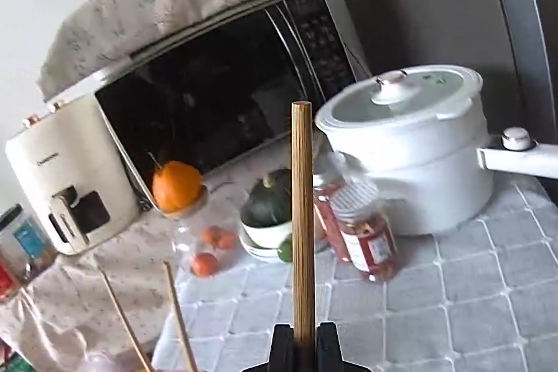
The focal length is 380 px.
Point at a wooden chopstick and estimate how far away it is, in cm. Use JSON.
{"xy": [302, 323], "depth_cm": 12.0}
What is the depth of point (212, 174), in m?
0.69
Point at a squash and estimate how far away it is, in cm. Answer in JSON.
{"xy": [174, 183], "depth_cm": 54.7}
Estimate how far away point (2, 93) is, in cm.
70.4
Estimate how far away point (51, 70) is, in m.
0.46
